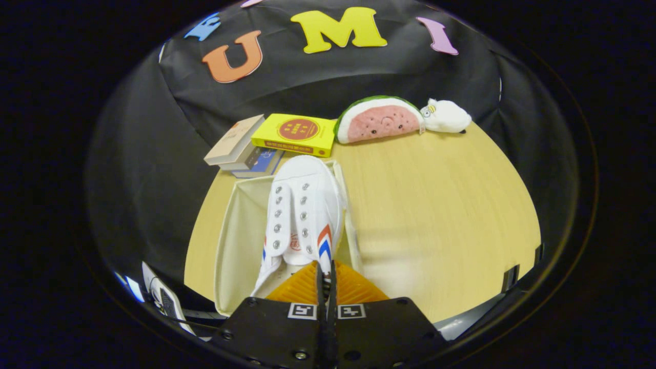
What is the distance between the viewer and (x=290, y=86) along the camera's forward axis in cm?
57.8

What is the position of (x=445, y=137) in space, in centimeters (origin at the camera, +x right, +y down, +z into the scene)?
(40.7, -20.8, 46.6)

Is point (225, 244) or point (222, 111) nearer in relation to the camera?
point (225, 244)

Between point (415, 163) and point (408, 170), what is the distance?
4.1 centimetres

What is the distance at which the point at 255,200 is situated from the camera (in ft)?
0.99

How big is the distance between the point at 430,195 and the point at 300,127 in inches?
17.94

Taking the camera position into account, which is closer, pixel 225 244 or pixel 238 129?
pixel 225 244

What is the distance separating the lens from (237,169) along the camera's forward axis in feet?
1.64

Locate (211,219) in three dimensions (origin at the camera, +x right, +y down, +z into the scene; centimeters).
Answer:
(-39.8, 11.9, 42.7)

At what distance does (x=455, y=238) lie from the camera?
256 millimetres

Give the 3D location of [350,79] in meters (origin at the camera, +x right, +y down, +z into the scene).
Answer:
(0.075, -0.528, 0.549)

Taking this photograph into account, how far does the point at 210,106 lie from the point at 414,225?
1052 millimetres

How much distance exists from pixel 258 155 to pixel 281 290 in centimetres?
53.1

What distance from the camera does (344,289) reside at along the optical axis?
0.09m

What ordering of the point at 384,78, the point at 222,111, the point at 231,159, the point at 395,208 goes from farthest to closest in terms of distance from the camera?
the point at 222,111 → the point at 384,78 → the point at 231,159 → the point at 395,208

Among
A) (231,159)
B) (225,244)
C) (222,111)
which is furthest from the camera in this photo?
(222,111)

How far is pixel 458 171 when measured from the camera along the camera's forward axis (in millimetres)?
363

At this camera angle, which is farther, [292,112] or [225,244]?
[292,112]

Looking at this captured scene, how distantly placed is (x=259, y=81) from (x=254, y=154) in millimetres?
427

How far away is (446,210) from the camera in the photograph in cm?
30.6

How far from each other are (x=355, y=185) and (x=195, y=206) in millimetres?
895

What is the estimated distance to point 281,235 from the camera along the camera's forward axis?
0.483ft

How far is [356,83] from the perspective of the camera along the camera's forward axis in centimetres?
56.5
